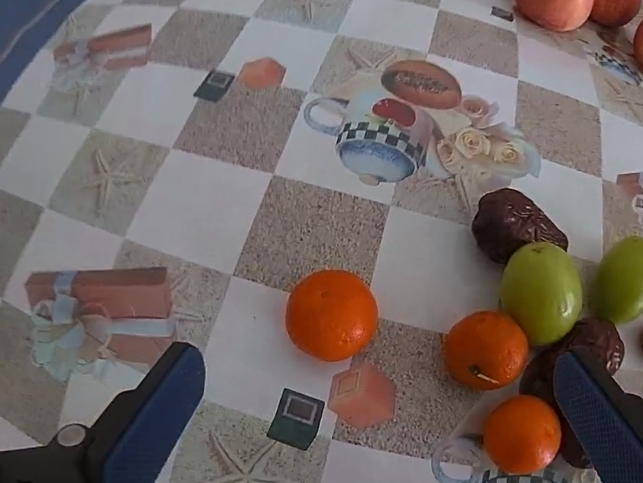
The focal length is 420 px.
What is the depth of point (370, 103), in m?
0.250
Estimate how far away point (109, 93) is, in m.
0.234
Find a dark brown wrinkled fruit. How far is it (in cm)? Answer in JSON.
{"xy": [507, 220], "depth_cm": 19.3}
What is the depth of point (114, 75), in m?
0.241
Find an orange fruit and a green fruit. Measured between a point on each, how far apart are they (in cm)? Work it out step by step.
Orange fruit: at (332, 307), depth ≈ 16.3 cm
Green fruit: at (541, 288), depth ≈ 16.9 cm
Gap in the image plane ≈ 8.8 cm
Depth gap = 16.9 − 16.3 = 0.6 cm
Distance = √(gap in the image plane² + depth gap²) = √(8.8² + 0.6²) = 8.8 cm
